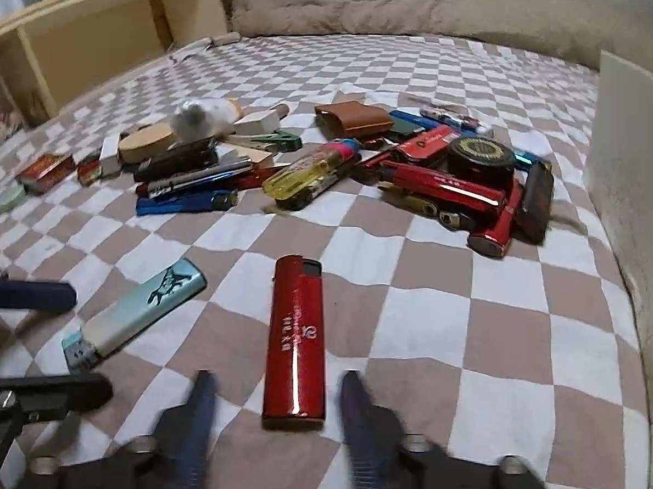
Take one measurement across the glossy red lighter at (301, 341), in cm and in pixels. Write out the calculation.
Real span ~ 2.1 cm
Edges: (268, 341), (323, 341)
Span in the image = 323 - 268 = 55 px
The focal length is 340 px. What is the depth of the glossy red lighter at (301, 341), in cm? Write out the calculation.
Distance = focal length * real span / span in the image = 340 * 2.1 / 55 = 13.0 cm
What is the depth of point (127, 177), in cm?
29.0
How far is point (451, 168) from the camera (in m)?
0.19
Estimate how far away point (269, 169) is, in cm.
23.8
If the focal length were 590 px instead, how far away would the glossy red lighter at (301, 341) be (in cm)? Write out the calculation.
Distance = focal length * real span / span in the image = 590 * 2.1 / 55 = 22.5 cm
